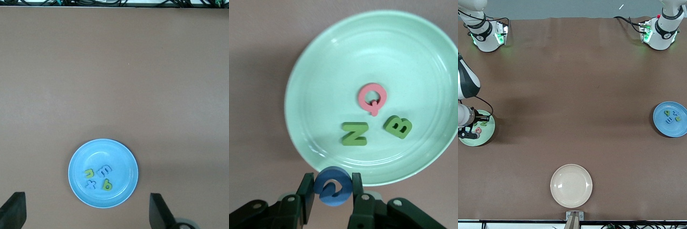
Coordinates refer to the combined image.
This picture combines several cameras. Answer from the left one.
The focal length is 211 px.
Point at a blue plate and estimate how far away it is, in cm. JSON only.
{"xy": [83, 191], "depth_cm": 61.5}
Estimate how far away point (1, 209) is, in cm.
12.3
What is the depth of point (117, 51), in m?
0.62
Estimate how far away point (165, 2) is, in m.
0.62
